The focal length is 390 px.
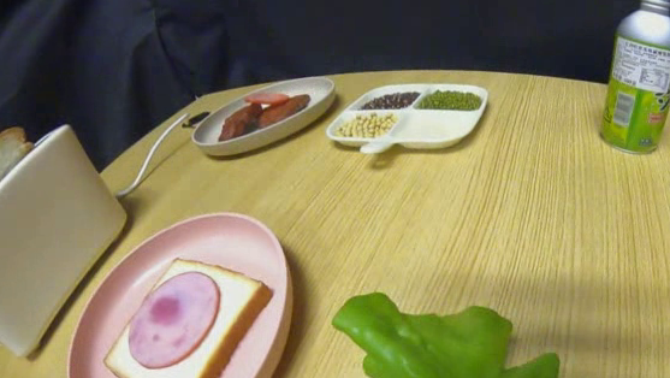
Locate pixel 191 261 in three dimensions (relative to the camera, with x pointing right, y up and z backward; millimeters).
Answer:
(-114, -55, -292)

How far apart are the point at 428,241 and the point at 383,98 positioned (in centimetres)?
28.2

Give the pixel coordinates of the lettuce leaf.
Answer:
[455,374]

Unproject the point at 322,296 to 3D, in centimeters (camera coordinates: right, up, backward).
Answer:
(-1.0, -8.0, -25.3)

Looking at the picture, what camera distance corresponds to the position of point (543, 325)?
0.601ft

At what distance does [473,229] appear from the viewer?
0.265m

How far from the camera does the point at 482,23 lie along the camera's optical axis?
0.579 metres

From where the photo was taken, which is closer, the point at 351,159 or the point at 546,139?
the point at 546,139

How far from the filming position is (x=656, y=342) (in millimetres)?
147

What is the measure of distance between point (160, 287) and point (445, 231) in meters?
0.220

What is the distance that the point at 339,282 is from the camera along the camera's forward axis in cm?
25.9

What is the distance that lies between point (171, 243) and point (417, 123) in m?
0.267

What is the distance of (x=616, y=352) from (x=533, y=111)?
0.327 meters

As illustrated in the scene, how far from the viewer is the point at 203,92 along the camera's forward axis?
3.714ft

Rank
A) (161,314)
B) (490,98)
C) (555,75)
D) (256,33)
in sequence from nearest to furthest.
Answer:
(161,314) → (490,98) → (555,75) → (256,33)

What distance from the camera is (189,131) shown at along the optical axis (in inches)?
26.33

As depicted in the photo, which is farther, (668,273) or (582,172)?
(582,172)

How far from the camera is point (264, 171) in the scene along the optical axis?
0.434 m
